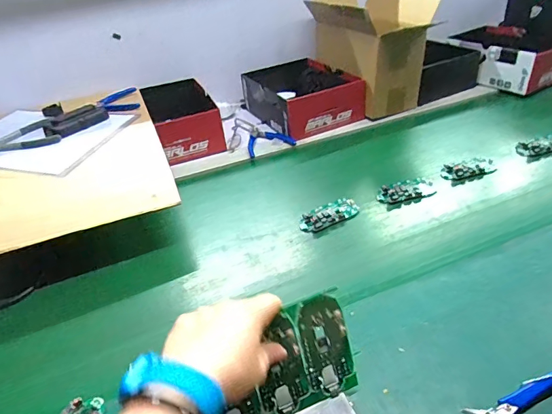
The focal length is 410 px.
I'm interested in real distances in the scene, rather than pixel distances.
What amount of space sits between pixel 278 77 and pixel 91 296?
2.173ft

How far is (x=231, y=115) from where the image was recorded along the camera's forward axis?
0.940 metres

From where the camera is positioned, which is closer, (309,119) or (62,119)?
(62,119)

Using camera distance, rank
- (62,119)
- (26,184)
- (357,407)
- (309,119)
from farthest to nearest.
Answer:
(309,119)
(62,119)
(26,184)
(357,407)

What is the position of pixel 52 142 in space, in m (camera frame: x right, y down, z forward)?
(-0.375, -0.109, 0.696)

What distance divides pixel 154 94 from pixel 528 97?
804 mm

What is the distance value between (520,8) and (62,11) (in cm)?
97.2

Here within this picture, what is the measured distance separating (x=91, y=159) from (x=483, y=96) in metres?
0.810

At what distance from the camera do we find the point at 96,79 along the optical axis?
0.872 metres

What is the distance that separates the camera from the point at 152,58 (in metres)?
0.876

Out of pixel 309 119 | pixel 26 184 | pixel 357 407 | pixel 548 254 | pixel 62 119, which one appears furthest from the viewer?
pixel 309 119

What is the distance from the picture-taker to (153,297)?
0.556 metres

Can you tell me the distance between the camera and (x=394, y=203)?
0.649 meters

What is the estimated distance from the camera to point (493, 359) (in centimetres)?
42.8

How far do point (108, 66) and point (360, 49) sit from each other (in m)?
0.518

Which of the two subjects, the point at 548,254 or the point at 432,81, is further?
the point at 432,81

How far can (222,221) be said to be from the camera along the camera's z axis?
0.649m

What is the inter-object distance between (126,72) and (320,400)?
0.764 meters

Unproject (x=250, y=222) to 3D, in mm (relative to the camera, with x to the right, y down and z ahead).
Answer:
(-39, 24, 645)

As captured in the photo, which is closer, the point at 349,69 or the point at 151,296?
the point at 151,296

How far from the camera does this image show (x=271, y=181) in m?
0.764

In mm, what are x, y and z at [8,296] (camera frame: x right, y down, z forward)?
(-362, 121, 562)

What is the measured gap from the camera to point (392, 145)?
0.854 m
